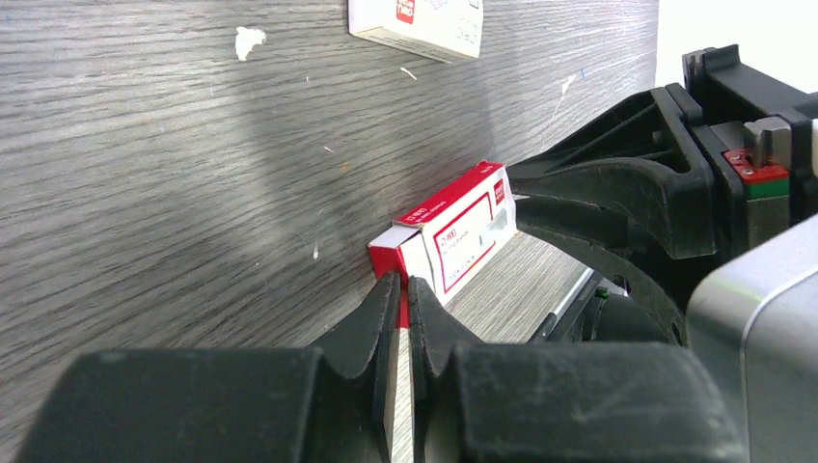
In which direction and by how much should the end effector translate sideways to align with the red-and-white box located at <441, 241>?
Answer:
right by 0.015 m
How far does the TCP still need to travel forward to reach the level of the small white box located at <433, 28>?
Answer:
about 0.060 m
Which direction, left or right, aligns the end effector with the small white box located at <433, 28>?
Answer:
right
